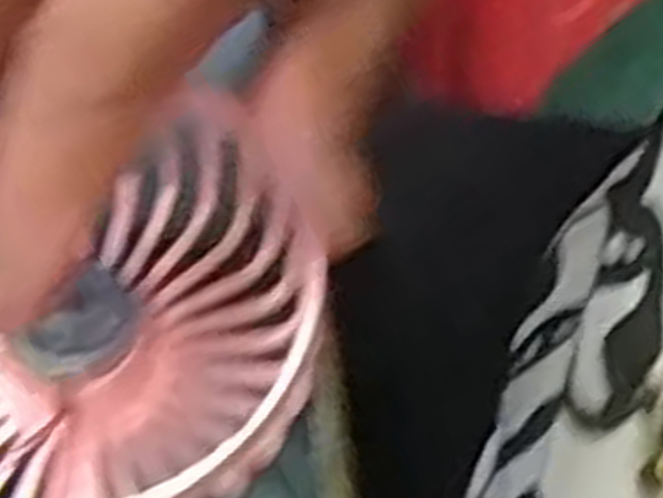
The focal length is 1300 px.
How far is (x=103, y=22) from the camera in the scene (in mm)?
187

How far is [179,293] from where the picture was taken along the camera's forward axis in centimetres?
24.9

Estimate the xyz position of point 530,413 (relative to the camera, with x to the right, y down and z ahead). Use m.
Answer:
(0.052, 0.043, 0.338)

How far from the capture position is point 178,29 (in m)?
0.19

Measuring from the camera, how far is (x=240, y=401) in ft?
0.76

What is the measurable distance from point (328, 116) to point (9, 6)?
4.9cm

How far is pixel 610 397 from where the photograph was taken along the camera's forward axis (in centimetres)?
30.7

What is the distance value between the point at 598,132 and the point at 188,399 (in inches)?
14.89

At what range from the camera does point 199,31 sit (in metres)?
0.19

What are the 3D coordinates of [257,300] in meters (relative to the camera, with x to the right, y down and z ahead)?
(-0.014, 0.010, 0.245)

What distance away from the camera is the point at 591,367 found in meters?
0.31

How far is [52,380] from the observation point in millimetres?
220

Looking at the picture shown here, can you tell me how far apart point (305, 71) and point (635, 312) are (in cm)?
13.4

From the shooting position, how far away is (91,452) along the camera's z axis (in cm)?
22.9

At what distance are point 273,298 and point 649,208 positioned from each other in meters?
0.10

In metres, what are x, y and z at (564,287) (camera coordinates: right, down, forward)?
(0.063, 0.011, 0.348)

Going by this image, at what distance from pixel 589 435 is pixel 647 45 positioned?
30.0cm

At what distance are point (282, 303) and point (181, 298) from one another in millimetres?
20
